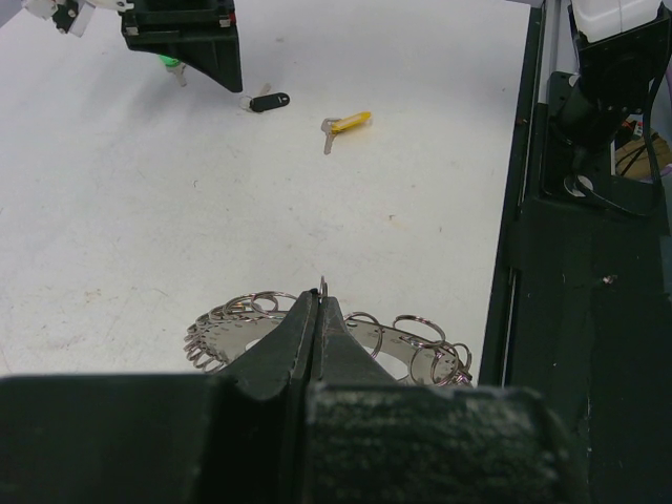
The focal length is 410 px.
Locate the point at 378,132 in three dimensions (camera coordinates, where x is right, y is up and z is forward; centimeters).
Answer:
(5.1, 14.1, 46.9)

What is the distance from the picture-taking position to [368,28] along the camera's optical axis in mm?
561

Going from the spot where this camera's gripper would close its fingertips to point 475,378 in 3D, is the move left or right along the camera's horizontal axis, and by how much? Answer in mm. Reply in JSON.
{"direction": "right", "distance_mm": 122}

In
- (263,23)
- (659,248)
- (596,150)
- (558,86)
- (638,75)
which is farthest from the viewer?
(263,23)

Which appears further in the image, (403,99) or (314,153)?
(403,99)

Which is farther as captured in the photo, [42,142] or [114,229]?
[42,142]

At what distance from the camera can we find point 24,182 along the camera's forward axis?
1.437 ft

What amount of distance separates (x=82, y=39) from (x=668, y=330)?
2.475 feet

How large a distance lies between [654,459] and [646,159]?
317 mm

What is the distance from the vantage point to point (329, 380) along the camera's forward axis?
0.07 m

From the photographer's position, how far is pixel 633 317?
0.36 m

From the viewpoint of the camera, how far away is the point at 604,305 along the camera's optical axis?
368 millimetres

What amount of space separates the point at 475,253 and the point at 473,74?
261 millimetres

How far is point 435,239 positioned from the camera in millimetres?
402

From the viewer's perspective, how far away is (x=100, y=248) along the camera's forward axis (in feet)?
1.31

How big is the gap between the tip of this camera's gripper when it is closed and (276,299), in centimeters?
22.7

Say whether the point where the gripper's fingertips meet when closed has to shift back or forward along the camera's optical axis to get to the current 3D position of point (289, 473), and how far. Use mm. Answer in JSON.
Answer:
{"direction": "back", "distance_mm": 86}

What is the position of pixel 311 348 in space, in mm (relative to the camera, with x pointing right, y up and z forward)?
(-5, -21, 95)

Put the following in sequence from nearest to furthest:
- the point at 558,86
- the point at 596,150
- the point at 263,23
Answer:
the point at 596,150 → the point at 558,86 → the point at 263,23

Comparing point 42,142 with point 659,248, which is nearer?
point 659,248

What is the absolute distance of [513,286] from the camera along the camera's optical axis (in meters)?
0.38

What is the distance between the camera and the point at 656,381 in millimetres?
336

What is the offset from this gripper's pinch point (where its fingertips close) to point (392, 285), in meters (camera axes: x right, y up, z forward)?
(0.058, -0.009, 0.230)

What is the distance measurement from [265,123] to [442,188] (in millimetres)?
215

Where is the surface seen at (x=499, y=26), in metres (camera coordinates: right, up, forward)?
(0.229, 0.318, 0.564)

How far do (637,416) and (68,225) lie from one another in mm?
540

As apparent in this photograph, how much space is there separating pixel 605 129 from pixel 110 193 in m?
0.52
